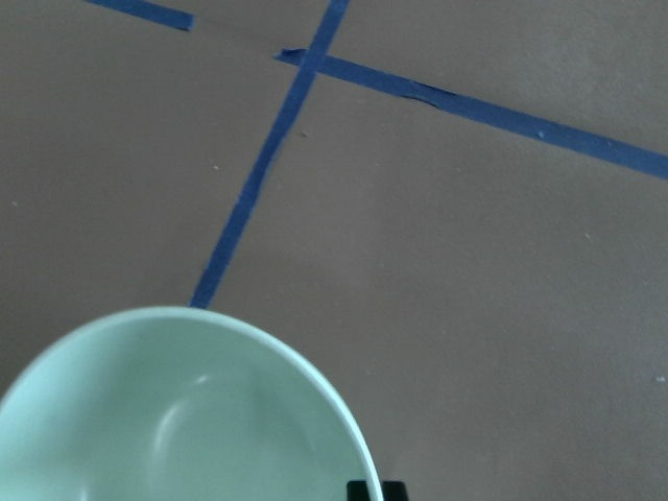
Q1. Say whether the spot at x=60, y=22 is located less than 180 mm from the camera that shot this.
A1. No.

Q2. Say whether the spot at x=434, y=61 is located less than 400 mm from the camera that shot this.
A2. Yes.

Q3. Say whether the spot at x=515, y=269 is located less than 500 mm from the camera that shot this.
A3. Yes.

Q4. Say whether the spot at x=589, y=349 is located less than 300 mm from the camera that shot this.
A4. Yes.

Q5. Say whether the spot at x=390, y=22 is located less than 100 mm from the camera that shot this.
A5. No.

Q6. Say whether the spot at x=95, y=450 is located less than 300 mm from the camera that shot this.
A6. Yes.

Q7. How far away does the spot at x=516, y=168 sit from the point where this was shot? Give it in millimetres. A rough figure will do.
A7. 211

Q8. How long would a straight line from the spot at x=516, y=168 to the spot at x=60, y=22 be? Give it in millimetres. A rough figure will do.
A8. 261

